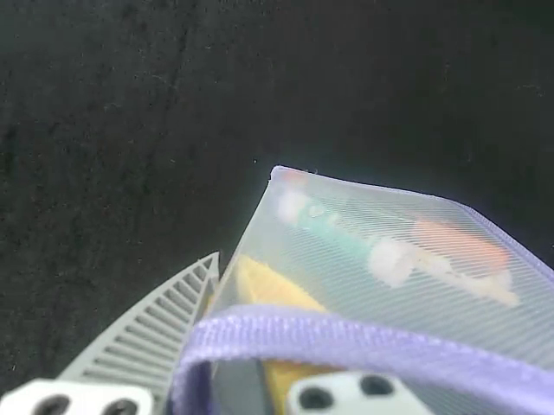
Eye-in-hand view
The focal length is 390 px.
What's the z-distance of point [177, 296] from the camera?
108 mm
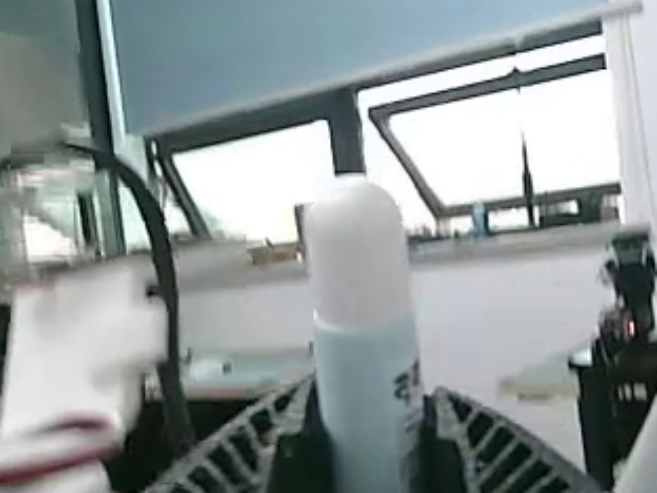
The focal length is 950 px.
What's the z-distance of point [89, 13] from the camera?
2967 mm
